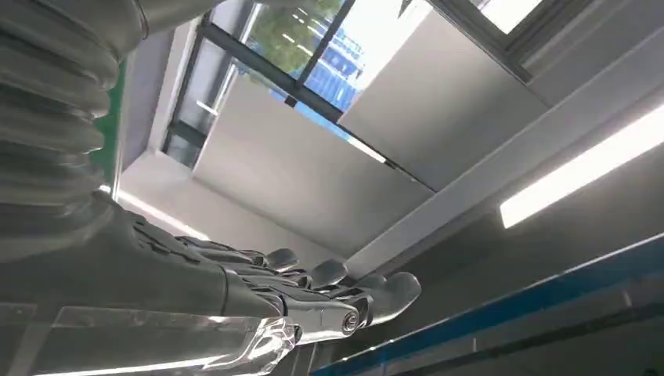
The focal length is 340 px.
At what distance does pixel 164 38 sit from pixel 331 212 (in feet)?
7.780

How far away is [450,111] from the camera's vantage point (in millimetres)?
2937

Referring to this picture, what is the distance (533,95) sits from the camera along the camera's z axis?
2721 millimetres

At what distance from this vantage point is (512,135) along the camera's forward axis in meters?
2.987

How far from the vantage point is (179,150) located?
4059 mm

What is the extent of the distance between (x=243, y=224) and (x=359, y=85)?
6.918 ft

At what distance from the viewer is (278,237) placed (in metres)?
4.203

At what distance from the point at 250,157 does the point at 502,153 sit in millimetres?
2440

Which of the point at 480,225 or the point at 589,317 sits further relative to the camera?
the point at 480,225

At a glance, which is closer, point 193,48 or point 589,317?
point 589,317

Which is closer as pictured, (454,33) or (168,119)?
(454,33)

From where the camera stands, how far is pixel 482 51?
257.6cm

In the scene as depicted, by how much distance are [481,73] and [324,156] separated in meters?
1.603

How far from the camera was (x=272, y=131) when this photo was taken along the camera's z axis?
3.364 m

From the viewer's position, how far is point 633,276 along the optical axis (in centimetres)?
136.5

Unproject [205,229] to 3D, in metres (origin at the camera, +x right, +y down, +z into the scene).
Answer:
(-1.420, 0.437, 3.747)

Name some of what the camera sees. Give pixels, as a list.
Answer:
- ribbed grey rubbery cover (48,103)

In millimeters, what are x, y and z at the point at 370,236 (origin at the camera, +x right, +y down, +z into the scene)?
(451, 559, 4155)
